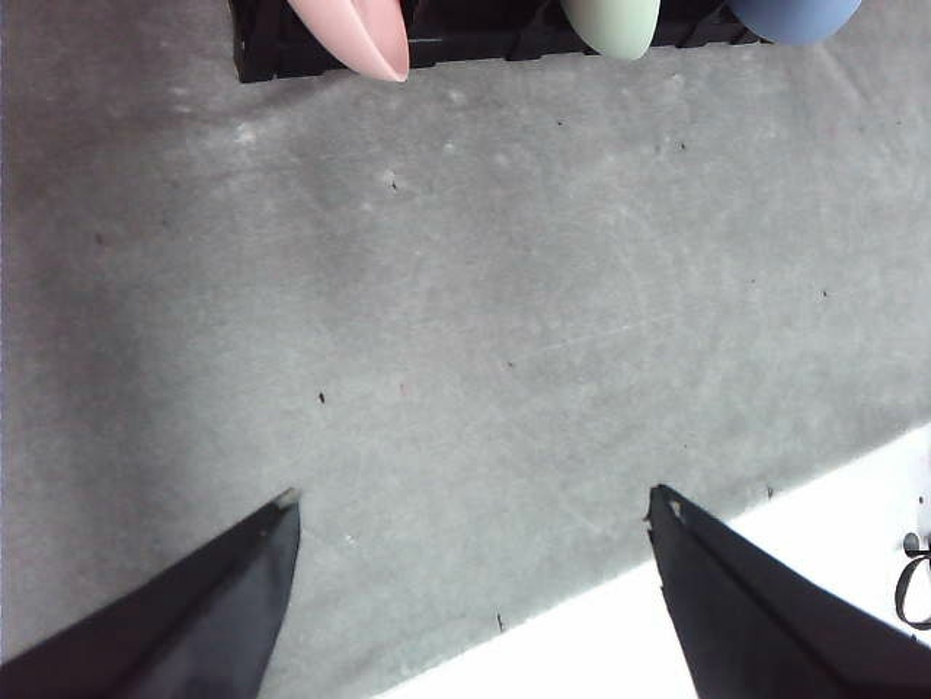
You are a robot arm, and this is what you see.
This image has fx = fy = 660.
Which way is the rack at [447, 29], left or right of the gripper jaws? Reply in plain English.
The side of the gripper that the rack is on is the left.
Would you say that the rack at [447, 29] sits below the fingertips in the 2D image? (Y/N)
N.
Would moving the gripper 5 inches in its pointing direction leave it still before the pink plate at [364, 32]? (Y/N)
Y.
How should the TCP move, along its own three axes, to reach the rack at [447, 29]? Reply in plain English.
Measured from the fingertips in the gripper's frame, the rack at [447, 29] lies 0.7 inches left, 4.3 inches up and 11.6 inches forward.
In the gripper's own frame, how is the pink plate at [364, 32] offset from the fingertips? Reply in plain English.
Using the gripper's own axes, the move from the fingertips to the pink plate at [364, 32] is 1.7 inches left, 3.8 inches up and 6.7 inches forward.
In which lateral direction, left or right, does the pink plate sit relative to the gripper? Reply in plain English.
The pink plate is positioned to the gripper's left.
